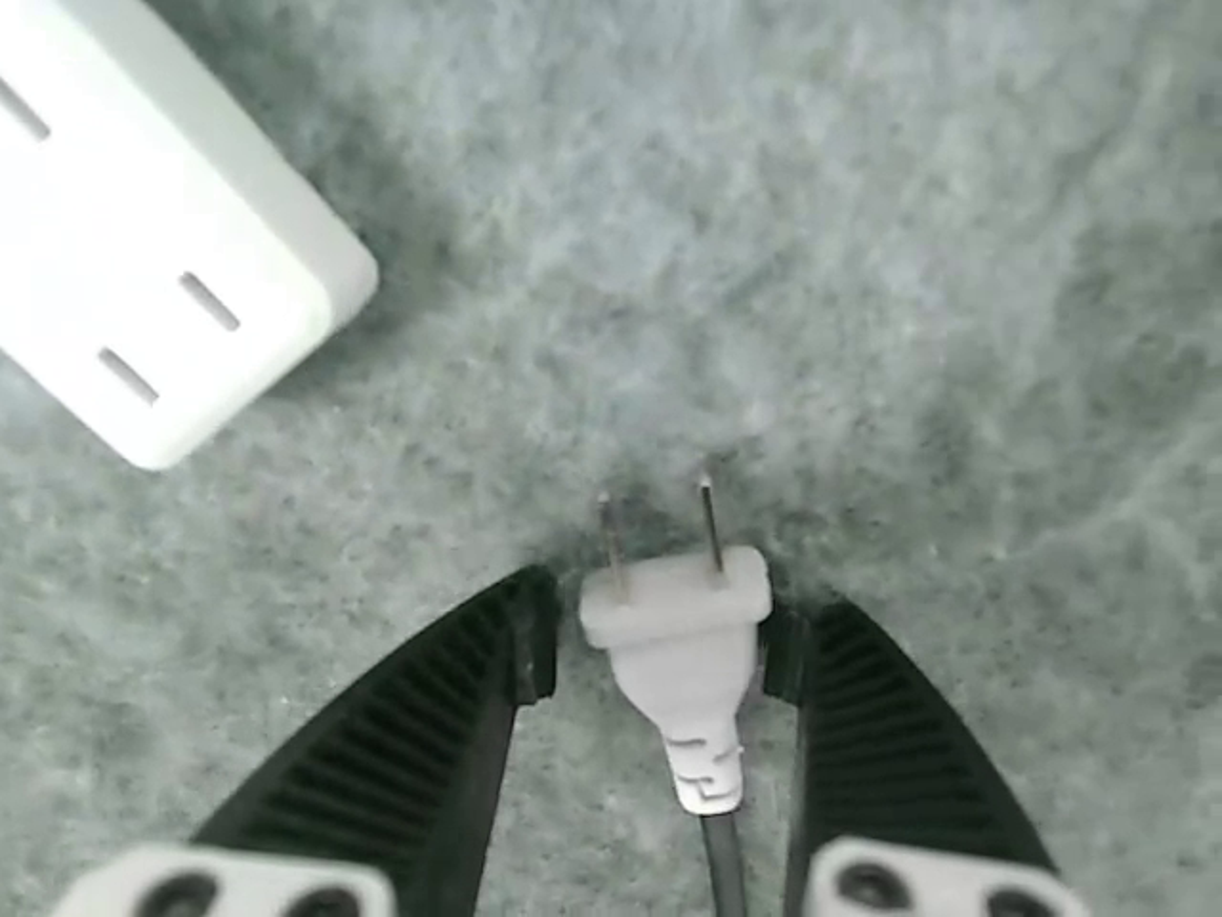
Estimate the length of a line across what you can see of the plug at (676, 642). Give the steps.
Real size: about 2.4 cm
Endpoints: (583, 628), (755, 654)
Apparent size = sqrt((755 - 583)^2 + (654 - 628)^2) = 174 px
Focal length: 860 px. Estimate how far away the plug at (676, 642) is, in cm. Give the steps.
Depth = focal length * real size / apparent size = 860 * 2.4 / 174 = 11.9 cm
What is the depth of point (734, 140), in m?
0.10
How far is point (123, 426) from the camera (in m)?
0.10
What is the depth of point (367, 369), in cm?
11.0
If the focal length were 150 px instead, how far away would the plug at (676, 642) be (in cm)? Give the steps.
Depth = focal length * real size / apparent size = 150 * 2.4 / 174 = 2.1 cm
